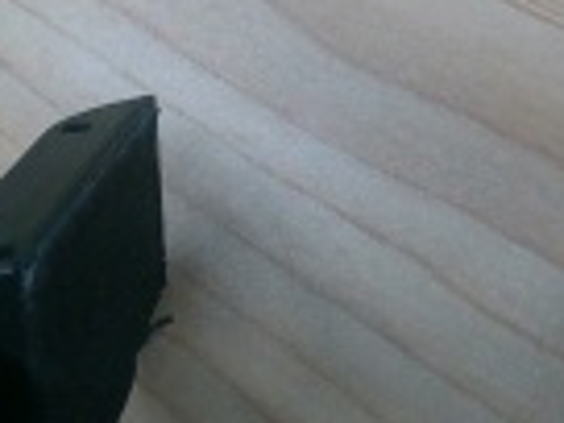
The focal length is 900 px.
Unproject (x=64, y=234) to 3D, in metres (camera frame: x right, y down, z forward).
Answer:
(-0.017, 0.002, 0.071)

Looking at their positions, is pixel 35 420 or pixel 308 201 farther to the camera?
pixel 308 201

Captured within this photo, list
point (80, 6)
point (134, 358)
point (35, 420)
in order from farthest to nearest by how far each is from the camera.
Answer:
point (80, 6), point (134, 358), point (35, 420)

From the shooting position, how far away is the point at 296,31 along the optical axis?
4.82 inches

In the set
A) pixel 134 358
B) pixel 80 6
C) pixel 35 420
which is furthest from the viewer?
pixel 80 6

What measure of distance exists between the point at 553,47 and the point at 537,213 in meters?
0.025

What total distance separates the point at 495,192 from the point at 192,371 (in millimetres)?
42

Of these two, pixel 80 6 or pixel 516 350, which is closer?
pixel 516 350

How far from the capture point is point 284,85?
119 millimetres

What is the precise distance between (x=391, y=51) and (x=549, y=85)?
0.021 metres

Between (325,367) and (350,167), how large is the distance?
2.5 cm

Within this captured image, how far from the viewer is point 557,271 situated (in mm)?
106

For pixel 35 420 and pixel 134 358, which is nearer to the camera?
pixel 35 420

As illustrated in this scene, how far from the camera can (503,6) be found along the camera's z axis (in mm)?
122

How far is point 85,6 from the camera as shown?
0.416 feet

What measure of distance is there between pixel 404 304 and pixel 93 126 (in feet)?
0.137

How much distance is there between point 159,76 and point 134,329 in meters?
0.039

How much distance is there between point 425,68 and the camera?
119mm

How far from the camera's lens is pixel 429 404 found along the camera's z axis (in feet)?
0.333

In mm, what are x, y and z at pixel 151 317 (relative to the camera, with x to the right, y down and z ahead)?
(-15, 12, 106)

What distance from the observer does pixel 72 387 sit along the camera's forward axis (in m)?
0.074

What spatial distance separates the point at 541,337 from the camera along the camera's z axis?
4.06 inches

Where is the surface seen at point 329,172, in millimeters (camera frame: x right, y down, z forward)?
(6, -5, 114)
